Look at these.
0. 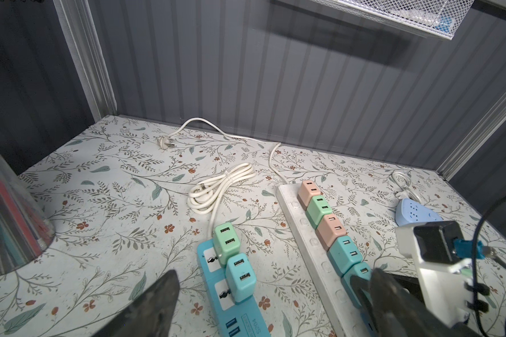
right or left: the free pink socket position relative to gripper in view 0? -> Right
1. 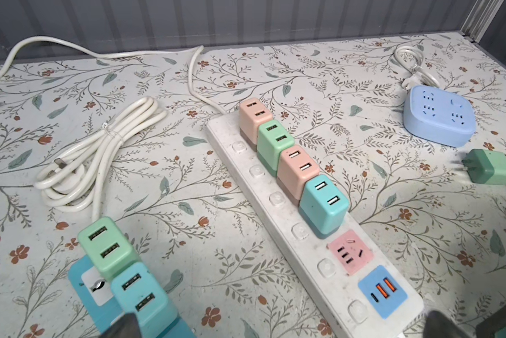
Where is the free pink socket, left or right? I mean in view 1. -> Right
